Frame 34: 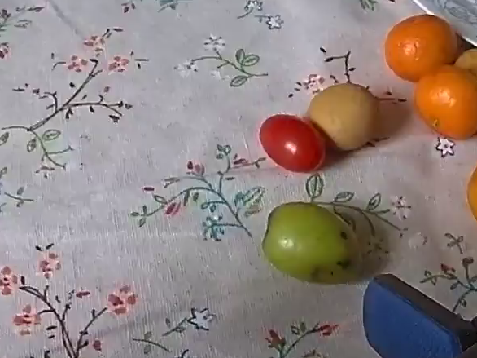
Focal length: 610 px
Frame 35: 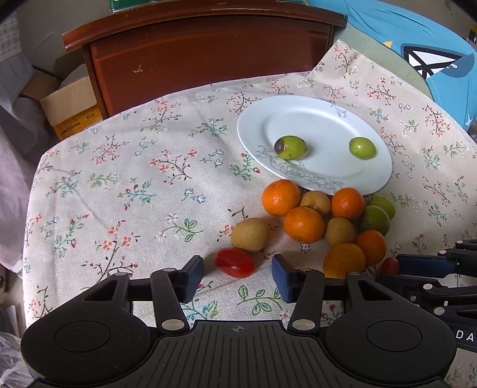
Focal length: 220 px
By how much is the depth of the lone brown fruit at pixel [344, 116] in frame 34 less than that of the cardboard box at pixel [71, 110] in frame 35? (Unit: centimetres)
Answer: 8.8
